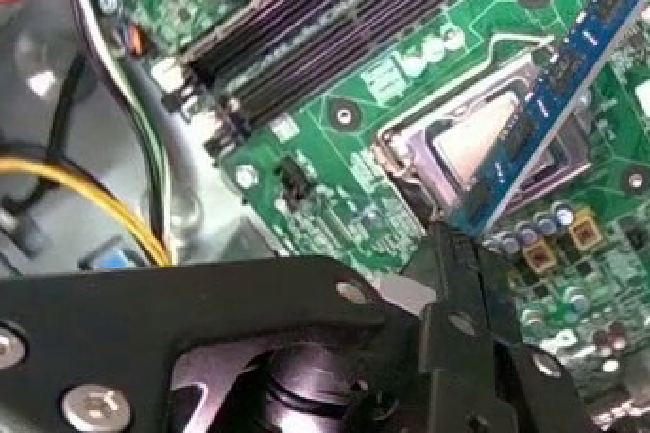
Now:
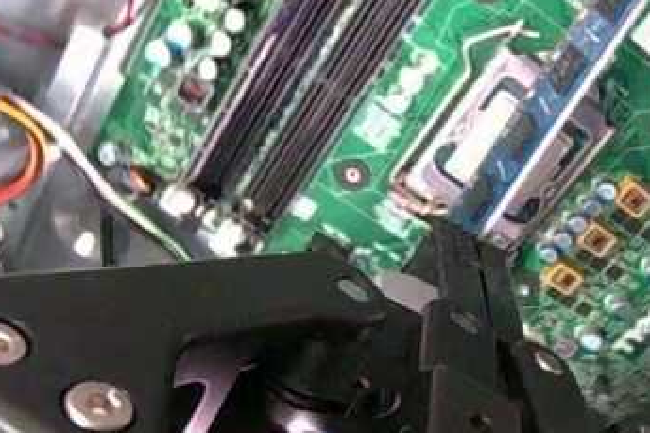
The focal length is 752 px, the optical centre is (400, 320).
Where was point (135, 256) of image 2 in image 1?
[95, 109]
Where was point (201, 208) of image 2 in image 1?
[188, 90]
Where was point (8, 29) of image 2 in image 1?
out of view
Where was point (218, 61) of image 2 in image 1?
out of view
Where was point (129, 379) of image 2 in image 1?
on the gripper
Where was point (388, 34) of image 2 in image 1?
out of view
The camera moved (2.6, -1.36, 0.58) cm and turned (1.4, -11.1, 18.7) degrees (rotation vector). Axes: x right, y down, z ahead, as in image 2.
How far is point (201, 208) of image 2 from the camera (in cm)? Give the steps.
Same point in image 1: (188, 90)
Lens distortion: small
Without the rotation = (188, 90) rotated by (-1.4, 11.1, -18.7) degrees = (281, 172)
Shift in x = 281 − 201 = 80 px
Pixels from centre = 281 − 400 = -119 px
Depth = (focal length × move right − pixels from centre × move ahead) / shift = (752 × 2.6 − (-119) × 0.58) / 80 = (1955.2 − (-69.02)) / 80 = 2024.22 / 80 = 25.3 cm
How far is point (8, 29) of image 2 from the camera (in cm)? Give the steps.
Same point in image 1: out of view, so can't triangulate
Estimated depth ≈ 25.4 cm
